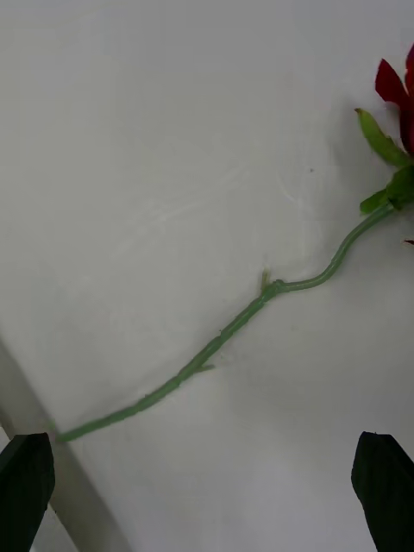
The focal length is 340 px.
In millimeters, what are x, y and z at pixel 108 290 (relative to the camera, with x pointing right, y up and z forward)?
(-57, -8, 199)

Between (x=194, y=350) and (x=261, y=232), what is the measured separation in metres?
0.077

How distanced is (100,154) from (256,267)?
10.8 cm

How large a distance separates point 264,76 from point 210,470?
0.225 metres

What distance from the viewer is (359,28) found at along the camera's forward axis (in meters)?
0.162

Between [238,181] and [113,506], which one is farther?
[113,506]

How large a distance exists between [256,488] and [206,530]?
0.045 metres

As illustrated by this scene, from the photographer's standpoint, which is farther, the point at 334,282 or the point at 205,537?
the point at 205,537

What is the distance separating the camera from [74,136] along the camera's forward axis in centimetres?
19.0

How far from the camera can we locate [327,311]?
7.15 inches

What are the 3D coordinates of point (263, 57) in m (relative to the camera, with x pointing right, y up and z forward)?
(0.030, 0.111, 0.170)

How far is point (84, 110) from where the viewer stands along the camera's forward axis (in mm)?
187

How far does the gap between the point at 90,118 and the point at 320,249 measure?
14.5 cm

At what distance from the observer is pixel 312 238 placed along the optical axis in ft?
0.584

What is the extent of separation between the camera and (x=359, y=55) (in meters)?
0.164

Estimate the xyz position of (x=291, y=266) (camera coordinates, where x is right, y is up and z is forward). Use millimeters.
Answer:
(46, 5, 181)

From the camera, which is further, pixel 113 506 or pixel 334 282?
pixel 113 506

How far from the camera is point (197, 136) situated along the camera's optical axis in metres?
0.180

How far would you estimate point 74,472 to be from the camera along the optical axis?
8.61 inches

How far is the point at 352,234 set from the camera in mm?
175

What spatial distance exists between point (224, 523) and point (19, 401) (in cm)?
15.1
